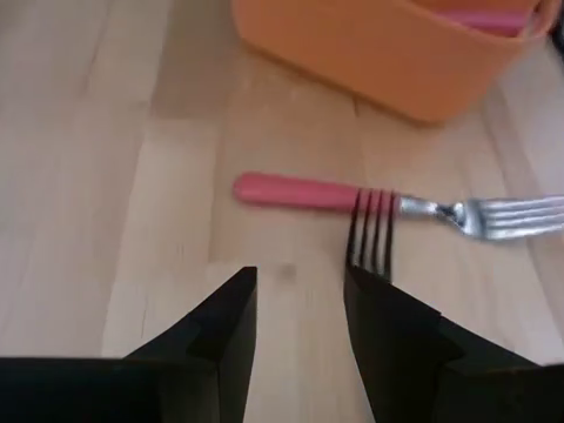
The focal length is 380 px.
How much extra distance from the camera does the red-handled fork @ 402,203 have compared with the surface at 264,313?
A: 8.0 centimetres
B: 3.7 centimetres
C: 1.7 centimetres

B

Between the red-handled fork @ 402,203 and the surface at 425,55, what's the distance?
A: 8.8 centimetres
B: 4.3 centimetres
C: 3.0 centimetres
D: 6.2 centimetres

A

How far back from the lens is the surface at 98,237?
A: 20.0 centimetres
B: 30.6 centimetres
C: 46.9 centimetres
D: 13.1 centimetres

A

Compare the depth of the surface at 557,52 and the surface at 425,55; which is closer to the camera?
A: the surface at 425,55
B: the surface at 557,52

A

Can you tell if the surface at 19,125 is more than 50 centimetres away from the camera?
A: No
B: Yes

A

